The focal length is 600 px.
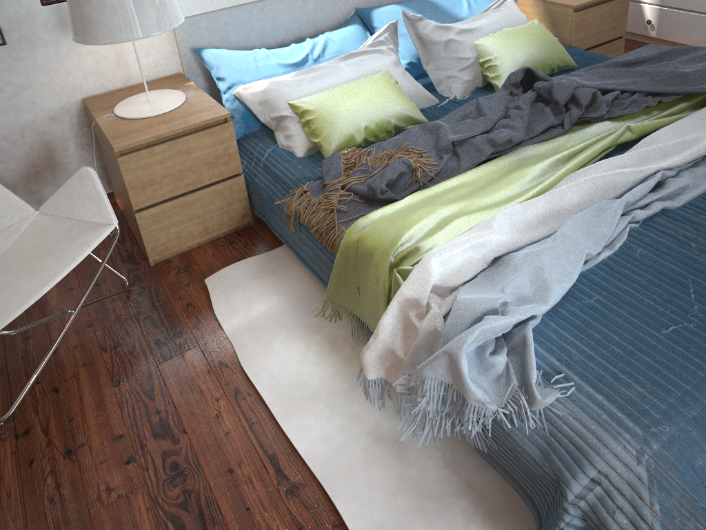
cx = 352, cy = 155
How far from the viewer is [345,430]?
5.11 feet

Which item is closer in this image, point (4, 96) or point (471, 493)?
point (471, 493)

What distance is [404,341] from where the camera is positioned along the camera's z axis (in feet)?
4.85

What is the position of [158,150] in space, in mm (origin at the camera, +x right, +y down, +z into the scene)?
(-689, -18, 2136)

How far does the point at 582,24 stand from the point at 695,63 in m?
0.76

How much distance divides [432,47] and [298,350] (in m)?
1.53

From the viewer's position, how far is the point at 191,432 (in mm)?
1624

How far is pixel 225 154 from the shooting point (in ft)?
7.49

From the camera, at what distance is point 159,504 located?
1.45m

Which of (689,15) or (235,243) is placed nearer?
(235,243)

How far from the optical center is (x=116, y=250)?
2423 millimetres

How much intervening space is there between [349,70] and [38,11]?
124 centimetres

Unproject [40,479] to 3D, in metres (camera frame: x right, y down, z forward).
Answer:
(-0.80, 0.83, 1.54)

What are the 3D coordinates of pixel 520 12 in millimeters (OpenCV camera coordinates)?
(830, -706, 2973)

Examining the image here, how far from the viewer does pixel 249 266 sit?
2206 mm

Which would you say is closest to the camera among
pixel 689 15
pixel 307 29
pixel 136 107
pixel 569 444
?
pixel 569 444

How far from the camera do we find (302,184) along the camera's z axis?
2176 millimetres

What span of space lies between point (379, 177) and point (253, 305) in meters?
0.61

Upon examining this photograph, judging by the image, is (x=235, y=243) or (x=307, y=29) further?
(x=307, y=29)

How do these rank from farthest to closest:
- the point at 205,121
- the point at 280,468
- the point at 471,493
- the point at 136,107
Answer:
the point at 136,107
the point at 205,121
the point at 280,468
the point at 471,493

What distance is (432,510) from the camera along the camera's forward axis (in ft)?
4.40

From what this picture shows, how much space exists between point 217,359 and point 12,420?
0.59 meters

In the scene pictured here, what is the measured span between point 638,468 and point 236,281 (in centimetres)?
139
